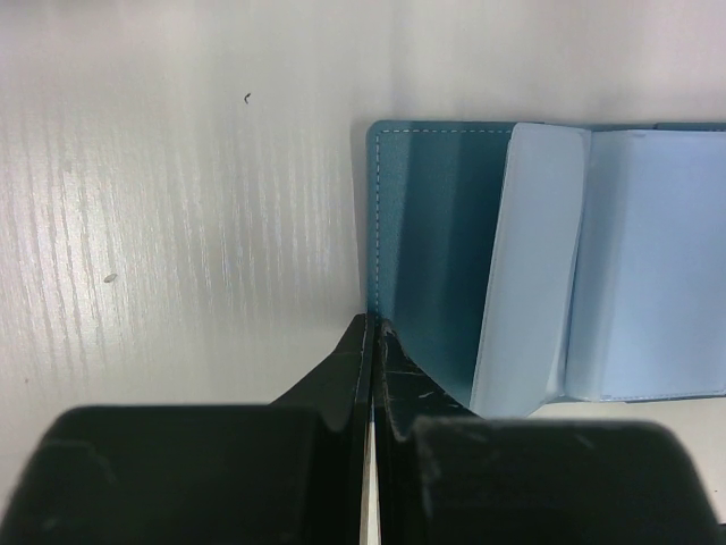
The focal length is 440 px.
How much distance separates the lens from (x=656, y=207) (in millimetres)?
145

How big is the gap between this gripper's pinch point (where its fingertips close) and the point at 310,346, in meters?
0.022

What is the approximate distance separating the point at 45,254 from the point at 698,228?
20.8 cm

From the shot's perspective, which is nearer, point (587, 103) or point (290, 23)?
point (290, 23)

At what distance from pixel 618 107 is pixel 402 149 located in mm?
78

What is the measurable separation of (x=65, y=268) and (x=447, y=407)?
0.119 metres

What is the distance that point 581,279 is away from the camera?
153 mm

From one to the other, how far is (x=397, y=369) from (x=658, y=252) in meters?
0.109

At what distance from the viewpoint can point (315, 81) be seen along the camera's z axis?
0.430ft

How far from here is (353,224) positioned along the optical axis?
0.143 metres

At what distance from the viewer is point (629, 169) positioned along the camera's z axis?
141mm

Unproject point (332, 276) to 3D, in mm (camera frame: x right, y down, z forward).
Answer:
(-12, 1, 146)

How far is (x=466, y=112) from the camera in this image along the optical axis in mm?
141

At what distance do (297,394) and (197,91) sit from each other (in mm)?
93

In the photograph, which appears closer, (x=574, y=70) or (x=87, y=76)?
(x=87, y=76)

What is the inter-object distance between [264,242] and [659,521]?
0.125 metres

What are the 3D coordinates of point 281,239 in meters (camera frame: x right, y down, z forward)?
(-0.027, -0.011, 0.140)

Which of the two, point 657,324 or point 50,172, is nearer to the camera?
point 50,172

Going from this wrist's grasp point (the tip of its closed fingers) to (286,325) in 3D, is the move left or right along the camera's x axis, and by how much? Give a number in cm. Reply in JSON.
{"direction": "left", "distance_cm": 2.8}

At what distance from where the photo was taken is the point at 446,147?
0.140 meters

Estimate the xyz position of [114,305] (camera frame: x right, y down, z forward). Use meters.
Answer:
(-0.079, 0.010, 0.136)

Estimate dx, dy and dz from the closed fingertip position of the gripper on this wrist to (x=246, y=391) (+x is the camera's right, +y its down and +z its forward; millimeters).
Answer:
(-42, 21, 1)

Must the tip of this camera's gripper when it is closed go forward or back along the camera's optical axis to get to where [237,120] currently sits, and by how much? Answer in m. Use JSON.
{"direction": "back", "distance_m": 0.019}

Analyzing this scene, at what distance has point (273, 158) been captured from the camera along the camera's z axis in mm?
134

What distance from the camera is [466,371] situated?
15.9cm
